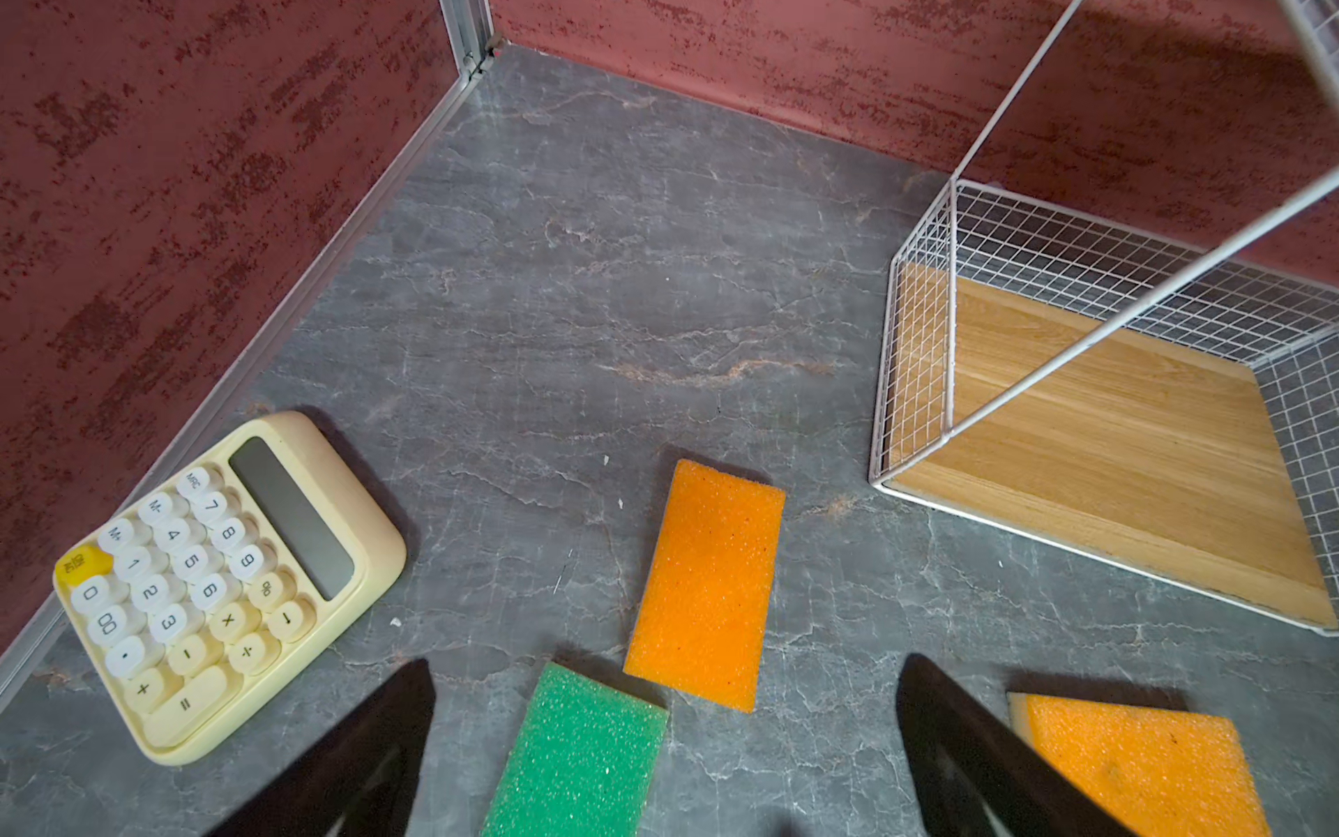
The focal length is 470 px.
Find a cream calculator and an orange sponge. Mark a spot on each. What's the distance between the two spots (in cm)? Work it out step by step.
Cream calculator: at (216, 585), depth ≈ 23.6 cm
Orange sponge: at (694, 649), depth ≈ 25.2 cm
Difference in the image plane ≈ 24.4 cm
Depth difference = 25.2 − 23.6 = 1.6 cm
Distance = √(difference in the image plane² + depth difference²) = √(24.4² + 1.6²) = 24.5 cm
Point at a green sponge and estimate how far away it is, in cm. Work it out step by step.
Position in the image: (574, 786)
Edges: (514, 748), (645, 796)
Size in pixels = √((645 − 514)² + (796 − 748)²) = 140 px
True size ≈ 6.6 cm
Depth = focal length × true size / size in pixels = 470 × 6.6 / 140 = 22.2 cm
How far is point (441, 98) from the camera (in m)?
0.51
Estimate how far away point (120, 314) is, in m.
0.28
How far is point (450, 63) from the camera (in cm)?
50.7
